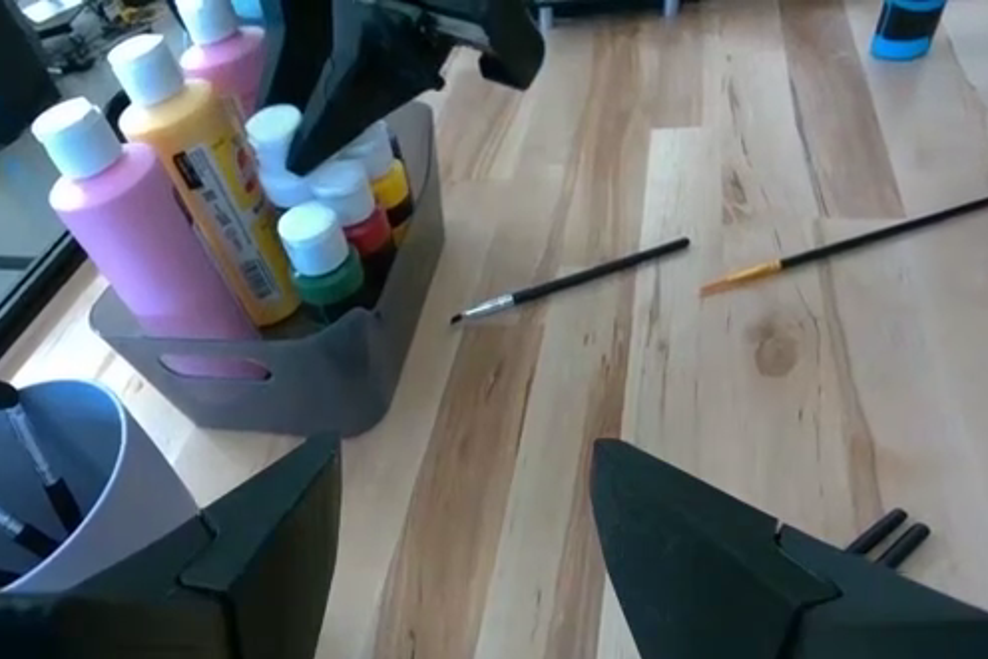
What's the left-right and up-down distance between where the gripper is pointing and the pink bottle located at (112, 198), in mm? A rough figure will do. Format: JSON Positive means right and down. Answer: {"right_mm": -130, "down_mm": -30}
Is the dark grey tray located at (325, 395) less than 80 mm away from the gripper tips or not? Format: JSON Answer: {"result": false}
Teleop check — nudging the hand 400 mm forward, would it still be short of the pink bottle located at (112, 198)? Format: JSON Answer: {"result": false}
